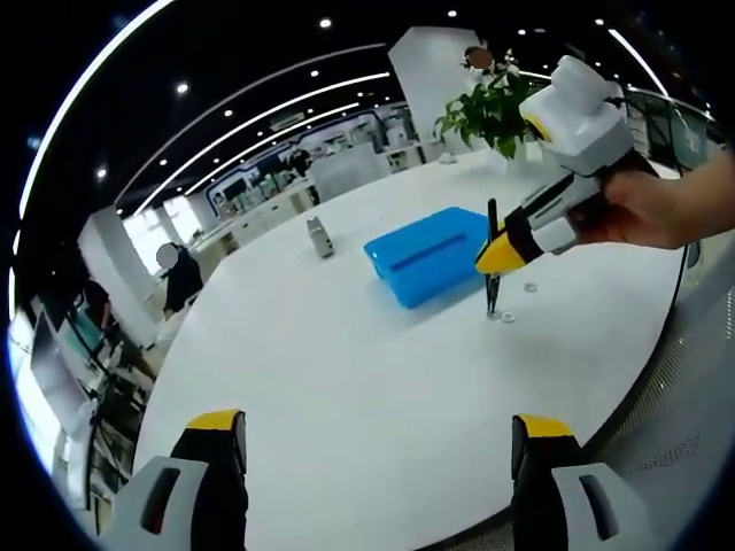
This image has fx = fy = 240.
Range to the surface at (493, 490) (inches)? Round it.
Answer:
It's about 5 inches away.
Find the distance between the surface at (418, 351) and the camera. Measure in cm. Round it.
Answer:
24 centimetres from the camera.
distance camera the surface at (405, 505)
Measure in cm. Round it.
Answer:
The depth is 13 centimetres.
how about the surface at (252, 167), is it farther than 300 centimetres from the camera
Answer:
Yes.
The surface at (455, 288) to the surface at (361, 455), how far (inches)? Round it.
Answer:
Roughly 9 inches.
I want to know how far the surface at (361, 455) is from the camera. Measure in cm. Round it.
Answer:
Roughly 17 centimetres from the viewpoint.
